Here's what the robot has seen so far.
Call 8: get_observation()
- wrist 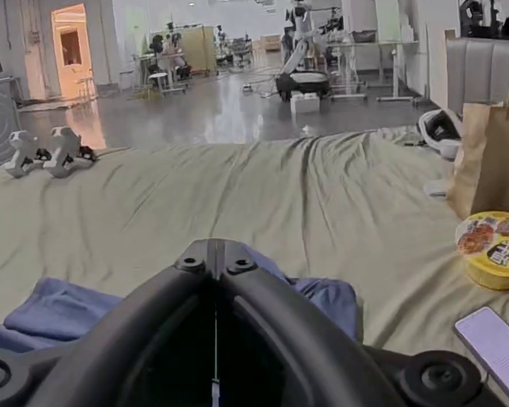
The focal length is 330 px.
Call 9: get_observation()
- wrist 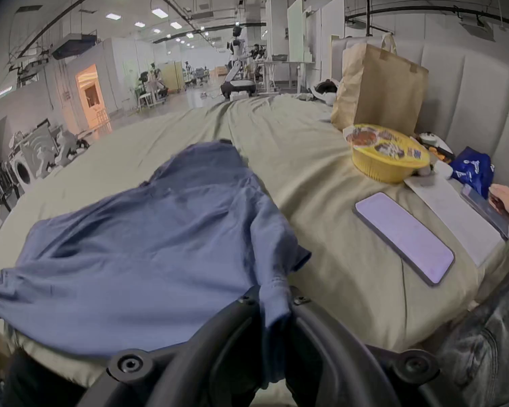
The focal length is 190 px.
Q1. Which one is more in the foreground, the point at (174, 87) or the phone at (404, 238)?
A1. the phone at (404, 238)

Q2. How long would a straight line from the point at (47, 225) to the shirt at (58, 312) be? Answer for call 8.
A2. around 0.36 metres

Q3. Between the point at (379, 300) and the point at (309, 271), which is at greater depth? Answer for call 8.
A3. the point at (309, 271)

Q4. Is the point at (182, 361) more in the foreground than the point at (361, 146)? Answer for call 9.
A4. yes

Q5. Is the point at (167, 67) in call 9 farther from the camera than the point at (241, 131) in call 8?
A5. yes

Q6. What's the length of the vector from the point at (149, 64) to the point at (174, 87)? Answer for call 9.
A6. around 1.30 metres

